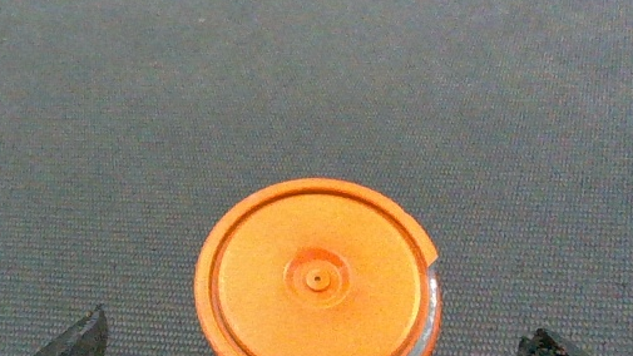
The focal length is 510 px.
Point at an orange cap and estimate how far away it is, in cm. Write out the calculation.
Pixel: (315, 280)
Edge pixels: (196, 292), (433, 292)
Span in the image = 433 - 196 = 237 px
Physical span: about 4.2 cm
Distance = focal length * physical span / span in the image = 510 * 4.2 / 237 = 9.0 cm
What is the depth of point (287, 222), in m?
0.097
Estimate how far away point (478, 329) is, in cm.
16.7
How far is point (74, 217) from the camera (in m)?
0.208
